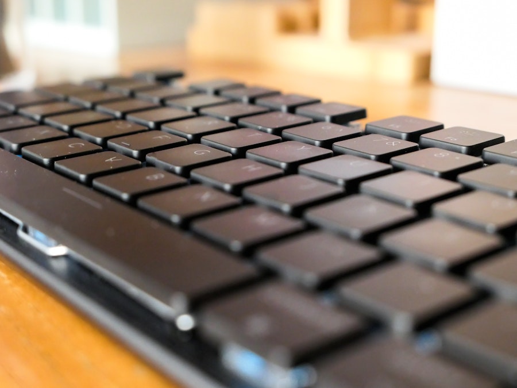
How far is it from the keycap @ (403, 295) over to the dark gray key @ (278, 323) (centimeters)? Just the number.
2.0
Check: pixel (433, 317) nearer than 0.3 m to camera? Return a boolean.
True
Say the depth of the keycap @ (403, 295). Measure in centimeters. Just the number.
14.5
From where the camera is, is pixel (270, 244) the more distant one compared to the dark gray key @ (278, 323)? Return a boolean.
True
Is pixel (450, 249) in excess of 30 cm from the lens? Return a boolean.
False
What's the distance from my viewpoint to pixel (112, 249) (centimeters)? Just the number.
16.7
